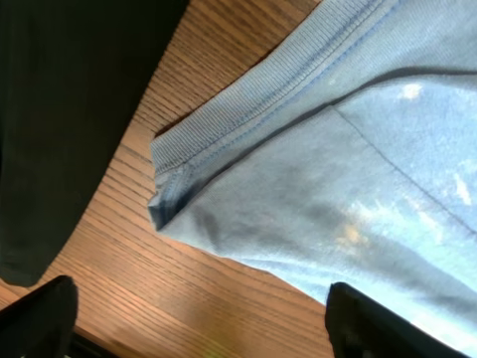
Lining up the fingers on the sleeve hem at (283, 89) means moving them 4 centimeters right and 5 centimeters up.
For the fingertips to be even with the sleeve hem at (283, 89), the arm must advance 7 centimeters.
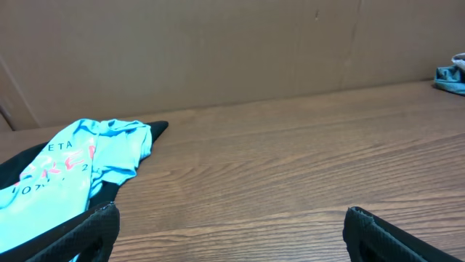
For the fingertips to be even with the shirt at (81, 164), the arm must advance 25 centimeters.
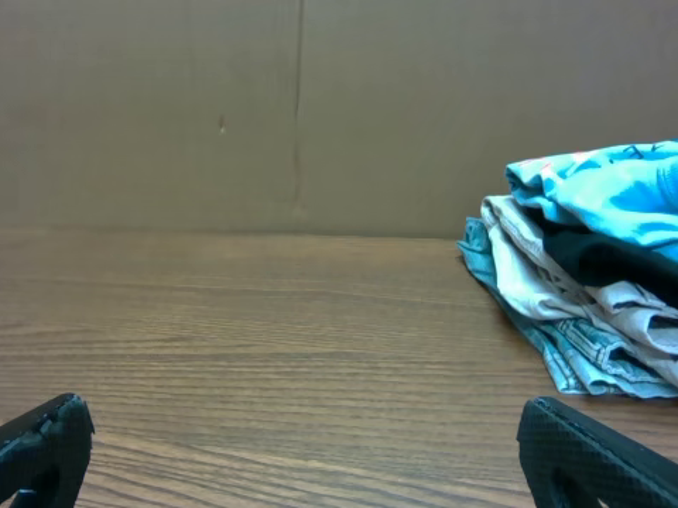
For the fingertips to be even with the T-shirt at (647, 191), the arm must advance 23 centimeters.
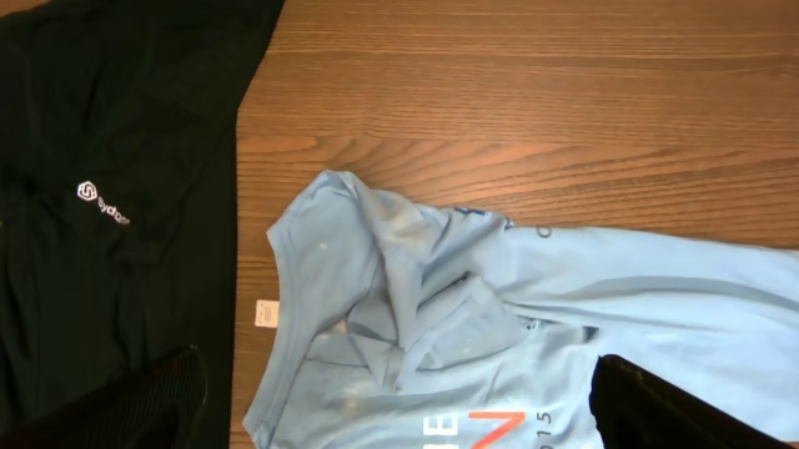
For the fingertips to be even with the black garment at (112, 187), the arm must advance 29 centimeters.
